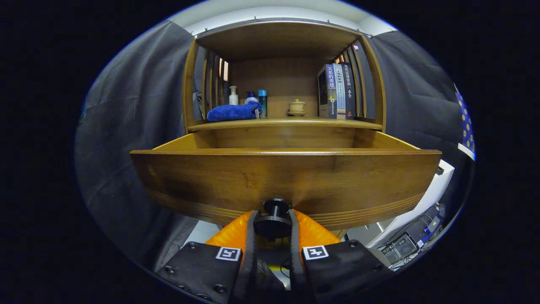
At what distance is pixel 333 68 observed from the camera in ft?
1.23

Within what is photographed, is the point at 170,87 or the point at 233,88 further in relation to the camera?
the point at 170,87

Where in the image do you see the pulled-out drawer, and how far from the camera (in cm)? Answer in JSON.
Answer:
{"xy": [286, 177], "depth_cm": 14.2}

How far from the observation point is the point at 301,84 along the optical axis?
1.942 ft

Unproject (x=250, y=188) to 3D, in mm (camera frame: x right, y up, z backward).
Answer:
(-26, -40, -149)

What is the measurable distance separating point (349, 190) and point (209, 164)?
167 millimetres

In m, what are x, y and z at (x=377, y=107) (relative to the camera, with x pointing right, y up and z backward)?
(0.296, 0.164, -0.287)

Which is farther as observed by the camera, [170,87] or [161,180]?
[170,87]

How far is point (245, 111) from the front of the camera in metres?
0.42

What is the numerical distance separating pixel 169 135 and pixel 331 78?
3.711 ft

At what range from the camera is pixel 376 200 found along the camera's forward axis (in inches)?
5.77

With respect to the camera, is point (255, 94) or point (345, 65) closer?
point (345, 65)

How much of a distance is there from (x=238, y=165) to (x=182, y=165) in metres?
0.08

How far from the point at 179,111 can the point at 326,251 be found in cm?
128.7

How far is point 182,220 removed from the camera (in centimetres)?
75.8

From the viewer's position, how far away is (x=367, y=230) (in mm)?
469

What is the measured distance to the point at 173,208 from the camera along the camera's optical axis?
17.9 centimetres

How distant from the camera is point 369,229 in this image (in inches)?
17.92
